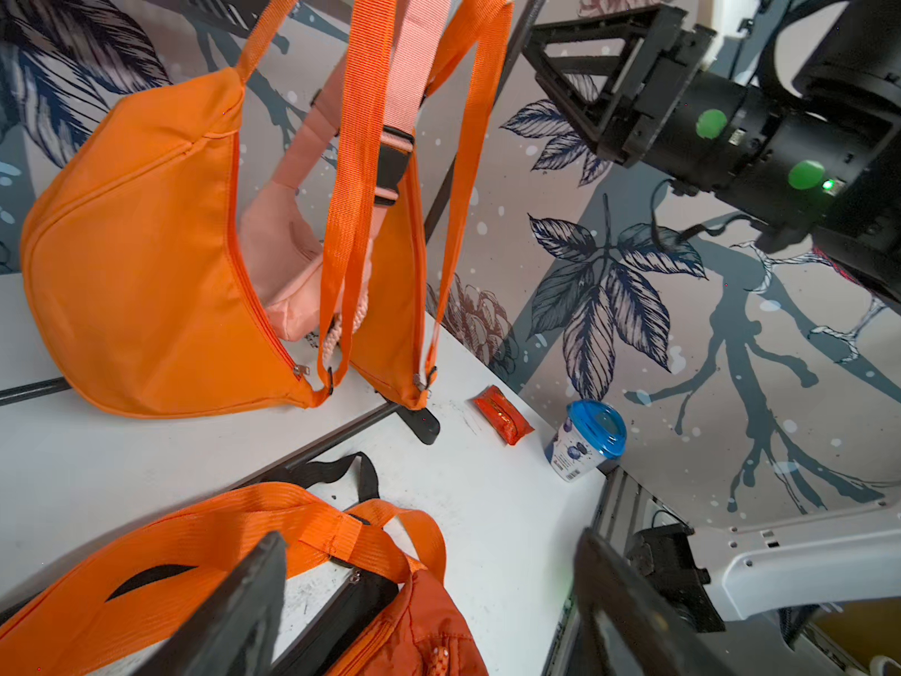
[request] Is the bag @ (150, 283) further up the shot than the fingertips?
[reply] Yes.
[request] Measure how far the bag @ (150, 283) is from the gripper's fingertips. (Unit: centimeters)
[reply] Around 27.5 cm.
